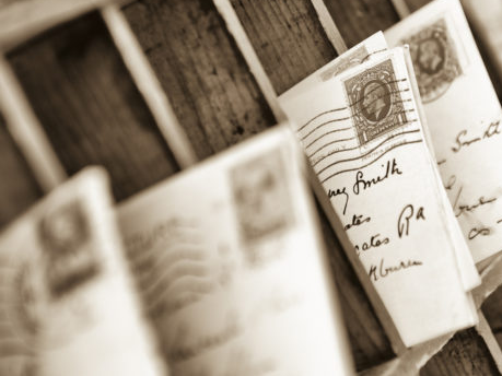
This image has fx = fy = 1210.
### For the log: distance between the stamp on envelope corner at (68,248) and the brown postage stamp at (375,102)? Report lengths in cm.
11.6 centimetres

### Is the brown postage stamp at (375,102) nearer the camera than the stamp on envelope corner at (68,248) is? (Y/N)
N

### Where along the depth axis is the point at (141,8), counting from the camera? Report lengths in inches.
15.0 inches

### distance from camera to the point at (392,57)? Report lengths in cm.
38.4 centimetres

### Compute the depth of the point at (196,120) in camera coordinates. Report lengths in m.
0.385 metres

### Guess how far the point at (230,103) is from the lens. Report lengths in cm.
39.0 centimetres

